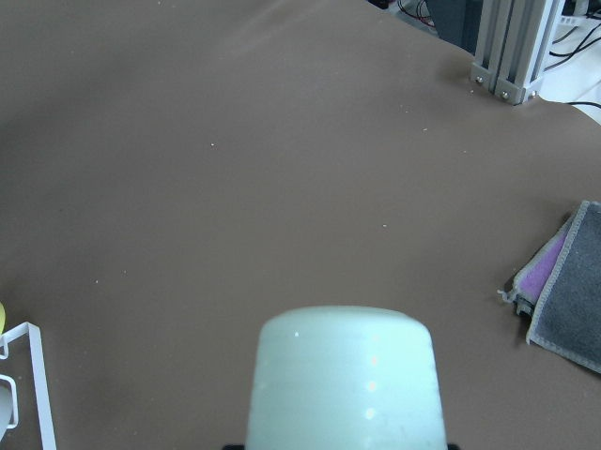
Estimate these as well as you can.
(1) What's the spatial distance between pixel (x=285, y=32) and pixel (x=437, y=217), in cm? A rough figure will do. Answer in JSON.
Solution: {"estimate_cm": 36}
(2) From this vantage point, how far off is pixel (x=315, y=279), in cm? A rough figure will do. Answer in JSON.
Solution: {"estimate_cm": 39}
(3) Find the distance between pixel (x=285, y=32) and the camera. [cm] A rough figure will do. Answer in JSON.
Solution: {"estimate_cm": 61}
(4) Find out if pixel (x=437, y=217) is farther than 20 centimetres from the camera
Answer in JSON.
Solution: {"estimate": true}
